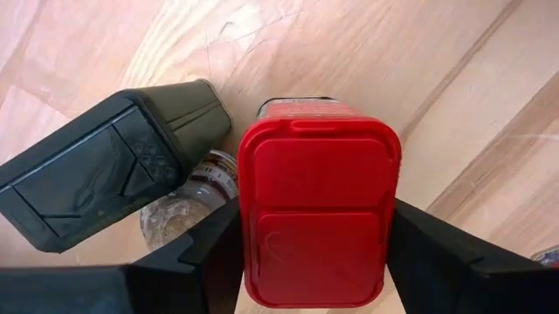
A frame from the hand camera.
### As seen from the camera, a string stretched from the small jar at (x=196, y=196) to the gripper would run in which direction, right or left?
right

### After a pan to centre the black spice box at (x=104, y=166) that stops halfway, on which side of centre does the black spice box at (x=104, y=166) remain, right or left?
left

